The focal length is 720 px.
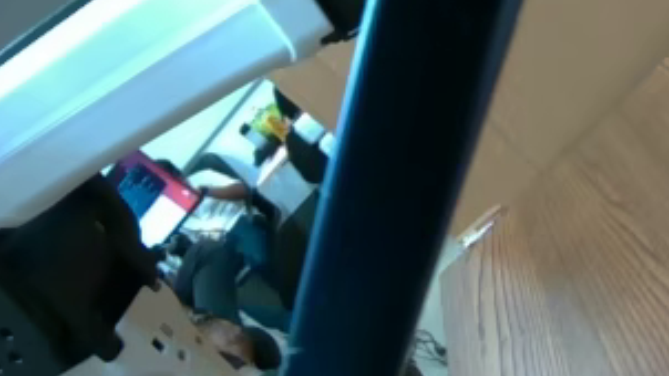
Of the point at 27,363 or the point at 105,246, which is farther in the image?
the point at 105,246

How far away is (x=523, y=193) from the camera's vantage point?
91.2 centimetres

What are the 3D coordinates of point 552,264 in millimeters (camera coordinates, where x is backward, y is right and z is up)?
(-749, 231, -80)

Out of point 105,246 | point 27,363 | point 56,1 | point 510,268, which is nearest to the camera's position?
point 27,363

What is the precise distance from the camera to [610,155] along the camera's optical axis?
787 mm

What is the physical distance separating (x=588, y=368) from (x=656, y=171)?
0.719 feet

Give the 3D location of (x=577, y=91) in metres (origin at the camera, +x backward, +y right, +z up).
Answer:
(-0.861, 0.301, 0.119)

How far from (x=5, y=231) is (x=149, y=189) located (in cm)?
250.7

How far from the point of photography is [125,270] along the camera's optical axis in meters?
0.377

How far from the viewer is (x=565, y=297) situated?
68.9 cm

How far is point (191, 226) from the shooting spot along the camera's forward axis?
3025 mm

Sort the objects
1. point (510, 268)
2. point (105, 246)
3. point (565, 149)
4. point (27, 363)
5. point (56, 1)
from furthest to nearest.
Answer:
point (56, 1) > point (565, 149) > point (510, 268) > point (105, 246) > point (27, 363)

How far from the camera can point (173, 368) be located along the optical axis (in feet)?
1.208

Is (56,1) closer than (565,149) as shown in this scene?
No

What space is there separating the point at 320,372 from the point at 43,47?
0.249 metres

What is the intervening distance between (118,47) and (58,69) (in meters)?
0.028

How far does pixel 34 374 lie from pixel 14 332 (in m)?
0.024

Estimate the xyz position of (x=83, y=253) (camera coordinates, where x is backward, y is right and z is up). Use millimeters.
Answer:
(-352, -119, -30)

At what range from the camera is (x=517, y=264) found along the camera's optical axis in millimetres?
813

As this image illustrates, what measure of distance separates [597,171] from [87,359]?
613mm

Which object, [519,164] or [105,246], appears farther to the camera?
[519,164]

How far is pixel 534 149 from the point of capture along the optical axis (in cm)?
89.7

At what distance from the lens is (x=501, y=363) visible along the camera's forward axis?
0.711 metres
